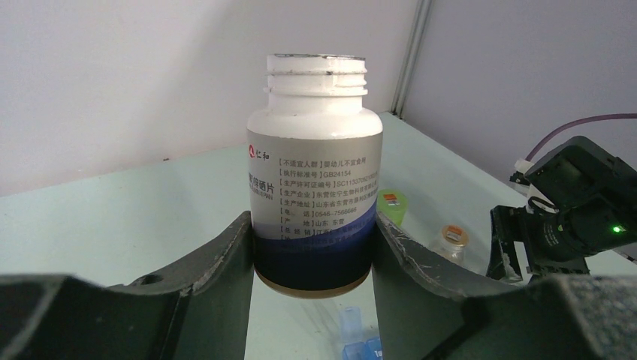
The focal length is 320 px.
How wide does the hand have to open to take the white pill bottle, in millimetres? Answer: About 46 mm.
The white pill bottle — depth, in millimetres? Answer: About 100 mm.
From the image, estimate how long the white pill bottle really is. Give it in millimetres. Answer: About 83 mm.
